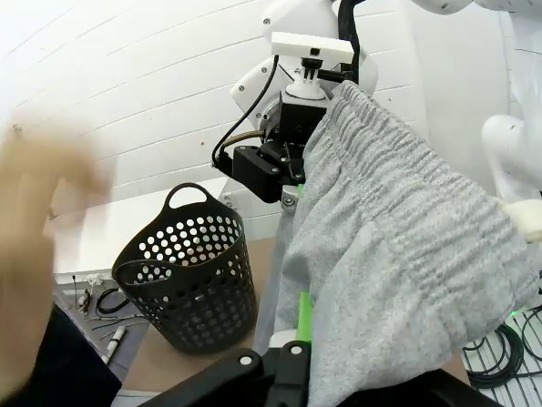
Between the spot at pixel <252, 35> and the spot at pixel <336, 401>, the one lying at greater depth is the spot at pixel <252, 35>.
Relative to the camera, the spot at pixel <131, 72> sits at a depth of 163 centimetres.
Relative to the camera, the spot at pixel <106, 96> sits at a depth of 170 centimetres.
